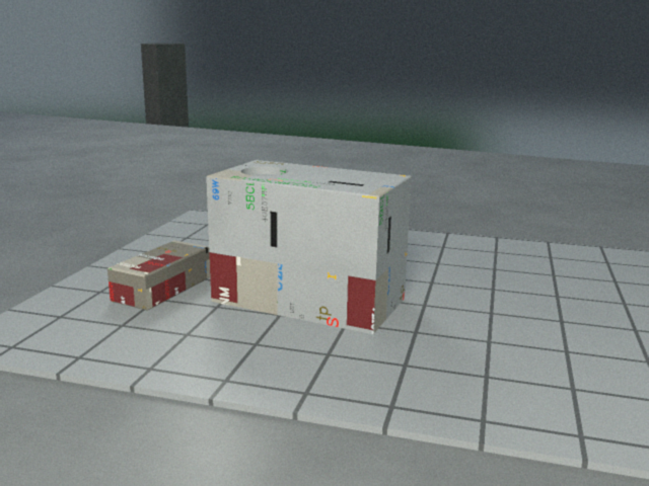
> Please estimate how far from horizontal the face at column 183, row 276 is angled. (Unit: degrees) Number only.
90
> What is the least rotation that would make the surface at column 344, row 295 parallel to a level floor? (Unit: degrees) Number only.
90
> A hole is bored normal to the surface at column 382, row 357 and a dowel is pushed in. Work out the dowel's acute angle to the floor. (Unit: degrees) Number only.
90
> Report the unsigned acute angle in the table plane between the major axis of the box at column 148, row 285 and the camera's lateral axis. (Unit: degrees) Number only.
64
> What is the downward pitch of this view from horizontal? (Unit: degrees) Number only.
18
